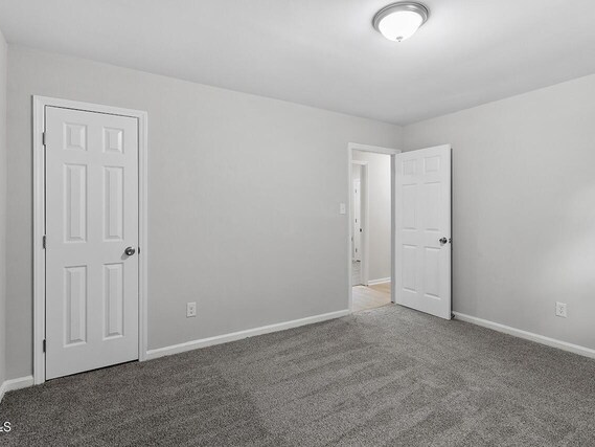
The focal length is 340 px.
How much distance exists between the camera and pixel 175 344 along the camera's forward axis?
3038 millimetres

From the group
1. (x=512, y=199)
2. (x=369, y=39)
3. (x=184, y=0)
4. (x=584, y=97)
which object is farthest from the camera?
(x=512, y=199)

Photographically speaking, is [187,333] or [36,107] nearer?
[36,107]

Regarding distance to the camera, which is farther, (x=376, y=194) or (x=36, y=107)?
(x=376, y=194)

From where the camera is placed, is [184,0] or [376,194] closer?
[184,0]

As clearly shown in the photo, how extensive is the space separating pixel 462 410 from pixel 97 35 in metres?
3.34

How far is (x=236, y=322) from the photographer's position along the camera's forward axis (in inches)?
132

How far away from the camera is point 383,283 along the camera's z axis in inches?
233

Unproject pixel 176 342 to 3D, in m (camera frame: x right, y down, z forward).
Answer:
(-1.06, 1.04, 3.05)

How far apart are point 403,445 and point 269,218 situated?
2281mm

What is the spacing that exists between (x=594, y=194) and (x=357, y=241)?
414 centimetres

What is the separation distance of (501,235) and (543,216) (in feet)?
1.44

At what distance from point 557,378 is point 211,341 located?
280cm

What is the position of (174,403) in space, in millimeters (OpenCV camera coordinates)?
(-786, 1151, 2226)

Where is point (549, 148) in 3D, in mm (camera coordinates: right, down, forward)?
(2313, -690, 3056)

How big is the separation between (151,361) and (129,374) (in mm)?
236

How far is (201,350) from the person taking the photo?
122 inches

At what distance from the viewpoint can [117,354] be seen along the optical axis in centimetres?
279

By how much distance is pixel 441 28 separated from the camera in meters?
2.12

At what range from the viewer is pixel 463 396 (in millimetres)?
2224

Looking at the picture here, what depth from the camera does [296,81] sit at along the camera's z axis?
3.03 m

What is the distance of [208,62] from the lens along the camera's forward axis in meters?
2.69

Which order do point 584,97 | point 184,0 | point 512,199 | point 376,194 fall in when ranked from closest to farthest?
point 184,0 < point 584,97 < point 512,199 < point 376,194
